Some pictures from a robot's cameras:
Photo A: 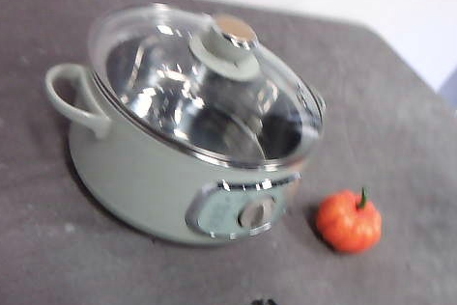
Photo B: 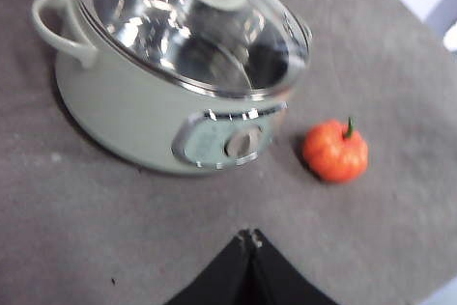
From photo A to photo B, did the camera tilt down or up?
down
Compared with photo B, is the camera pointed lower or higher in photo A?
higher
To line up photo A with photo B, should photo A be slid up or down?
up
